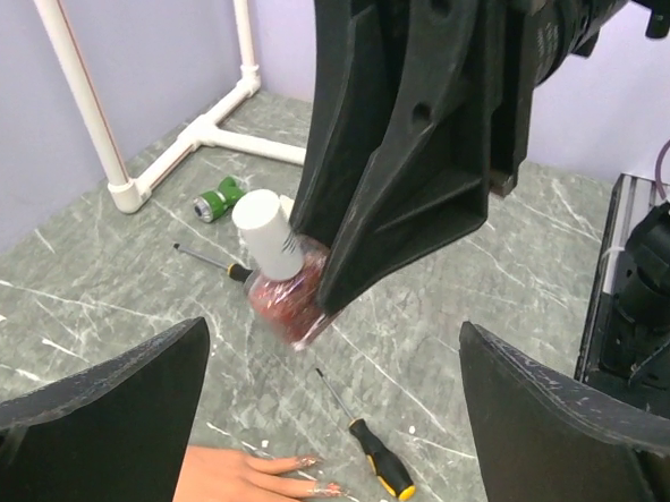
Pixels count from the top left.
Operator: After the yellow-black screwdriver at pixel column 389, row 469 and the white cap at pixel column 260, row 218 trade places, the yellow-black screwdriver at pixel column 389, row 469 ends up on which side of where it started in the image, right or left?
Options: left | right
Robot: left
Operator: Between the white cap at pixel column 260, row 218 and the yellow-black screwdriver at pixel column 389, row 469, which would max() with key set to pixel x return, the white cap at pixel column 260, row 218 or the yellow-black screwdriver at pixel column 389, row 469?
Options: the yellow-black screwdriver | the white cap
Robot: the yellow-black screwdriver
